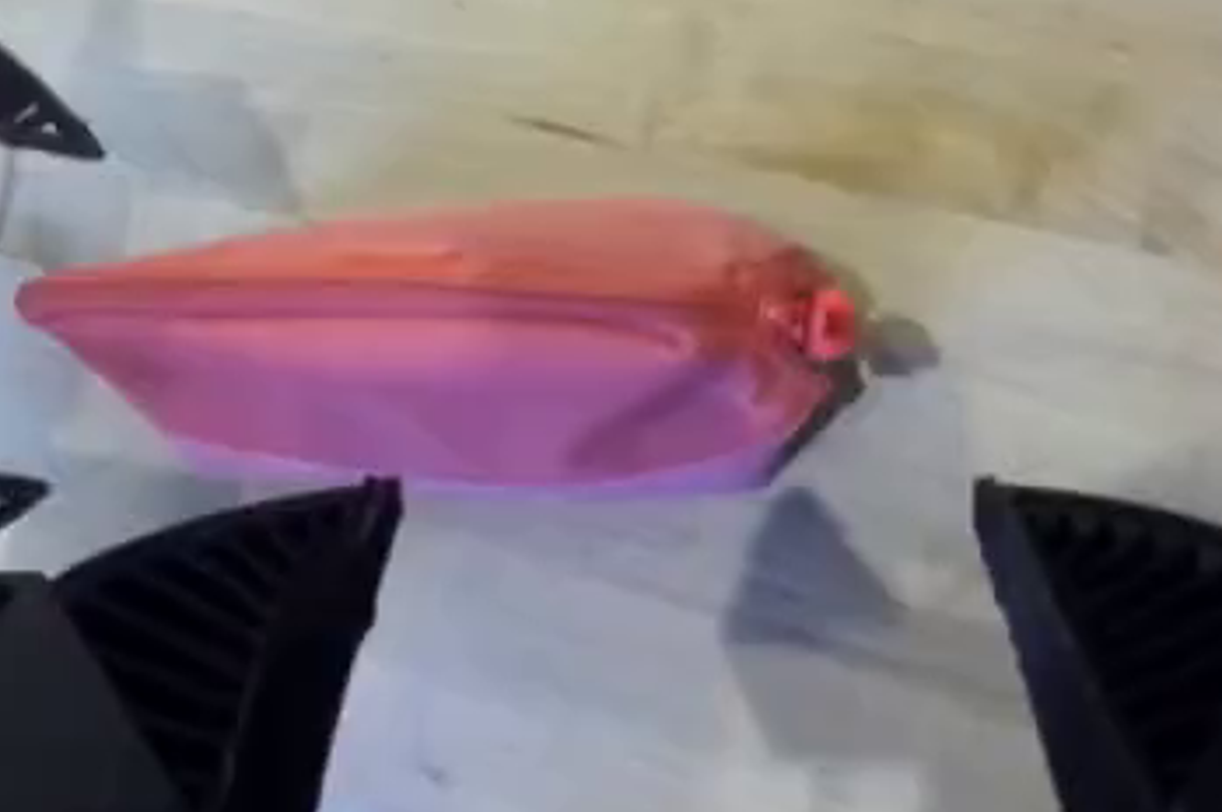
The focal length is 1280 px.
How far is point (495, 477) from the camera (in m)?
0.37
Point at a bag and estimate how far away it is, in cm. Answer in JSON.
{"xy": [523, 344], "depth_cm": 32.3}
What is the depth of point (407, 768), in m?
0.41
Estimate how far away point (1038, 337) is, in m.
0.36
